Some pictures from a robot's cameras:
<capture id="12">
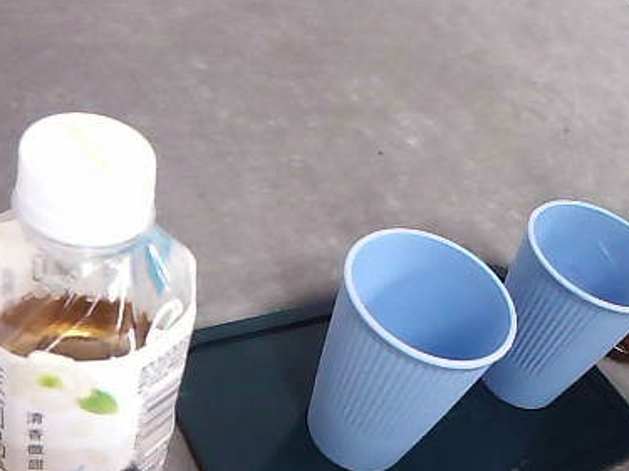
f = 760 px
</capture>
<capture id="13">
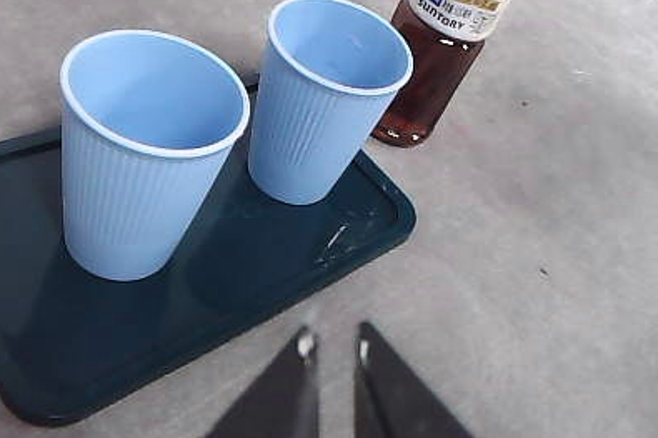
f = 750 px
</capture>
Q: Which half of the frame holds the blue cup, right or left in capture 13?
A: left
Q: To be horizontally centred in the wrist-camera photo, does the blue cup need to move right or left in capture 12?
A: left
